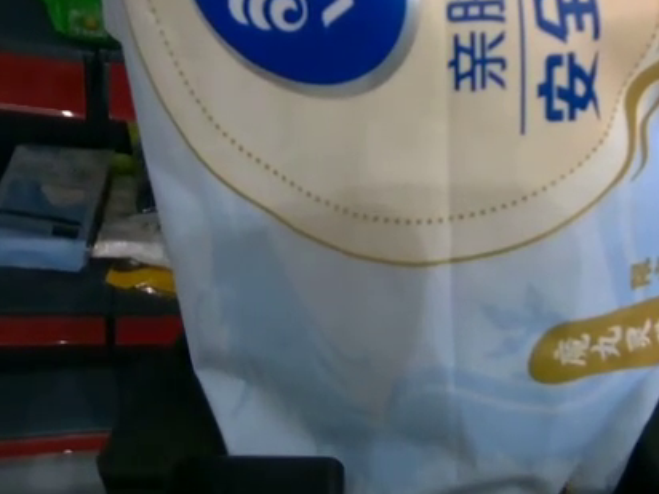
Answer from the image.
From where the camera stands, is pixel (136, 200) or pixel (13, 405) closer?
pixel (136, 200)
Is it the case that pixel (10, 95) is closer to the camera than pixel (27, 306)?
yes
distance pixel (24, 205) and pixel (13, 405)
Report lengths in millimeters. Number only.
470
Depth comparison between pixel (47, 392) and pixel (24, 205): which is farther?
pixel (47, 392)
What's the depth of pixel (85, 318) in this frame? Report lengths in millimeters. Number only.
676
